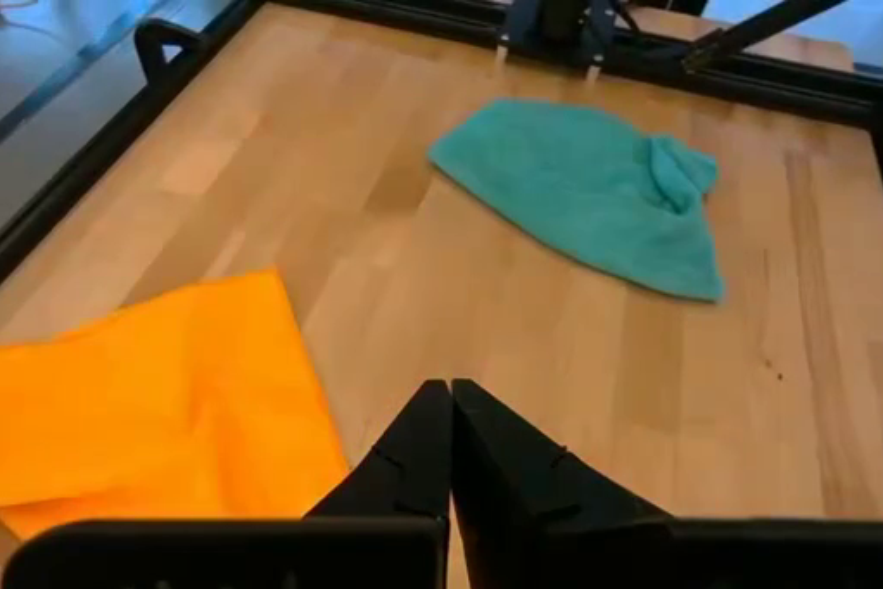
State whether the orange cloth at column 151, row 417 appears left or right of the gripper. left
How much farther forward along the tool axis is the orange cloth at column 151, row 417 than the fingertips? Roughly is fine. 0.23 m
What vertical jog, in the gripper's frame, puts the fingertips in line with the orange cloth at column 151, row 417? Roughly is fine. down: 0.13 m
